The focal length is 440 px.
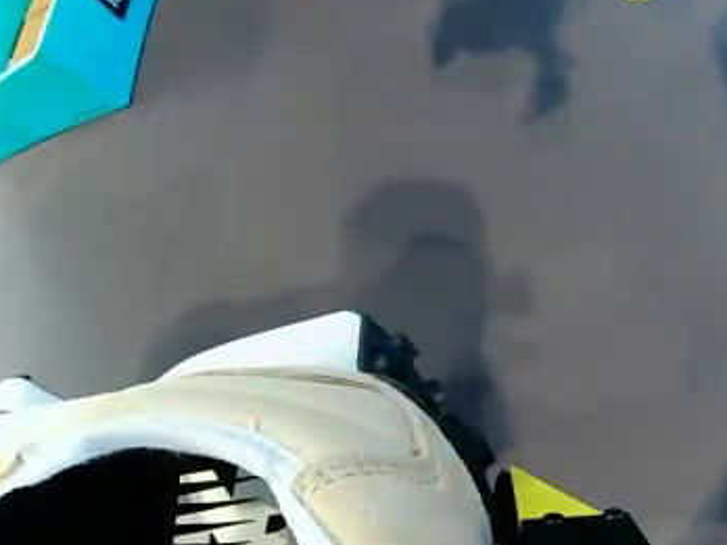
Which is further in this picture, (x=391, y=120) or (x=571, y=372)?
(x=391, y=120)

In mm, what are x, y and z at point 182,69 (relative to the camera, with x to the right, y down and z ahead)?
(-184, -191, 370)

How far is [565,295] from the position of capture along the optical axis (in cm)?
31.2

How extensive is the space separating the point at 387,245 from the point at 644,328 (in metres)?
0.218

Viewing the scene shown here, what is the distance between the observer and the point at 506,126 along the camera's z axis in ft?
1.057

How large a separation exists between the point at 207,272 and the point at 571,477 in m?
0.347

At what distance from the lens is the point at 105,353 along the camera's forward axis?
376 mm

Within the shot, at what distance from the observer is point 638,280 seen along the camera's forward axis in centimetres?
30.2

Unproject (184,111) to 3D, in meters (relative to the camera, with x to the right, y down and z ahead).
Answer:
(-0.172, -0.146, 0.367)

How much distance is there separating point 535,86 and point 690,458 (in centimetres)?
35.8

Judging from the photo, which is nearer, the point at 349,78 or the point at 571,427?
the point at 571,427

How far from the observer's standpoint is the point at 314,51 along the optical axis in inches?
13.74

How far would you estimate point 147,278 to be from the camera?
0.368m

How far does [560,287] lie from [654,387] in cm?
12.2

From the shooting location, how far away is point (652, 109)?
0.302 m

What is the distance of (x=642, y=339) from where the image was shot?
0.301 metres

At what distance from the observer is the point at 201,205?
14.20 inches

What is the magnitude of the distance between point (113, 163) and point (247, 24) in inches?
7.11

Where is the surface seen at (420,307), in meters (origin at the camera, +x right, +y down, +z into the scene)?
(0.043, 0.027, 0.330)

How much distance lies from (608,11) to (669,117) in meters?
0.117
